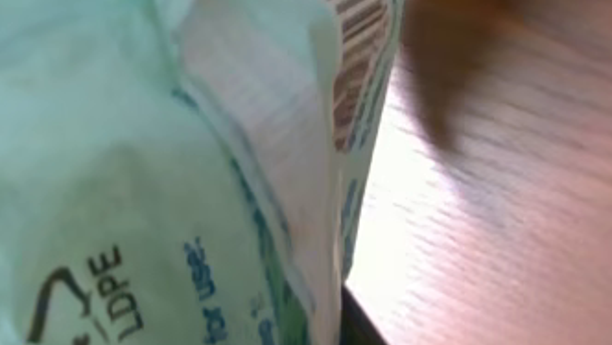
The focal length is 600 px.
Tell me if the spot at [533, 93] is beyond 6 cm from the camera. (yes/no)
yes

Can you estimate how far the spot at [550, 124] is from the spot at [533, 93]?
~0.8 cm

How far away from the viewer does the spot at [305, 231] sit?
It's about 8.1 cm away.

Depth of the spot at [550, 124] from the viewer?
It's about 13.6 cm away.

